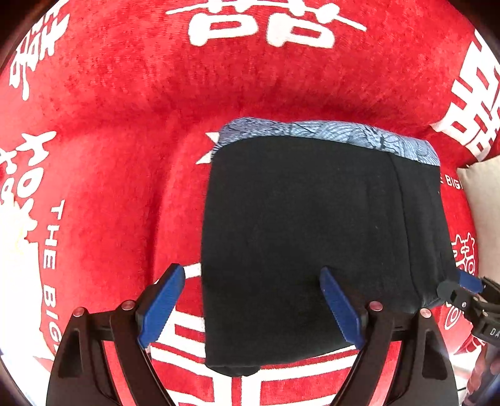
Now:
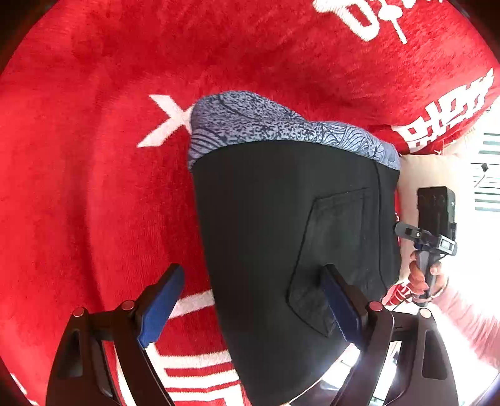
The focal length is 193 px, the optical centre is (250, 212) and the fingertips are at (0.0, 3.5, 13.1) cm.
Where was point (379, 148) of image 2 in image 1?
[389, 139]
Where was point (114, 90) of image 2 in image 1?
[184, 131]
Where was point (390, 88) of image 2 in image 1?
[391, 80]
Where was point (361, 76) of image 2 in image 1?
[354, 80]
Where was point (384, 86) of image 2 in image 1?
[383, 81]
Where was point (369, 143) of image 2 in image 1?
[368, 133]
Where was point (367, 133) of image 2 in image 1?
[370, 126]
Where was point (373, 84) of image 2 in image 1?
[371, 83]
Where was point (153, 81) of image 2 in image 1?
[207, 123]
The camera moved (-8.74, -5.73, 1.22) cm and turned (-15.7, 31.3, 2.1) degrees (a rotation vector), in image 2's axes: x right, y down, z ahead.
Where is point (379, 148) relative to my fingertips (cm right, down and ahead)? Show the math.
In image 1: (389, 139)
Lens distortion: large, but it mostly cancels out here
Corrected for the turn = (389, 139) rotated by (15.7, -31.3, -2.1) degrees = (270, 89)
Shift in x = 270 - 379 = -109 px
Pixels from centre = 270 - 250 = 20 px
Depth = (focal length * move right - pixels from centre * move ahead) / shift = (193 * (-8.74) - 20 * 1.22) / (-109) = (-1686.82 - 24.4) / (-109) = -1711.22 / (-109) = 15.7 cm
Right of the camera ≈ 13.1 cm
Down from the camera ≈ -6.5 cm
From the fingertips = (right, down, depth) - fingertips = (13.1, -6.5, 15.7) - (0.0, 3.5, 13.1) = (13.1, -10.0, 2.6) cm
Is that point where the fingertips would close? no
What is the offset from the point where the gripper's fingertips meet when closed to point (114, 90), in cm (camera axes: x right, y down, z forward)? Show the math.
In image 1: (184, 131)
Lens distortion: too large to triangulate
Estimated depth ≈ 11.1 cm
Right of the camera ≈ -11.9 cm
Down from the camera ≈ -10.7 cm
From the fingertips = (right, down, depth) - fingertips = (-11.9, -10.7, 11.1) - (0.0, 3.5, 13.1) = (-11.9, -14.2, -2.0) cm
Is that point where the fingertips would close? no
